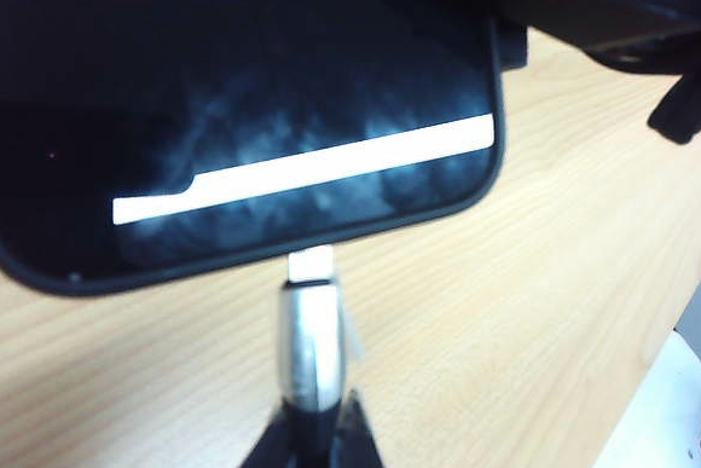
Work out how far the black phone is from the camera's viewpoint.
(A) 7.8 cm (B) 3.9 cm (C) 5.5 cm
(A) 7.8 cm
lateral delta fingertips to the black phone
left 1.3 cm
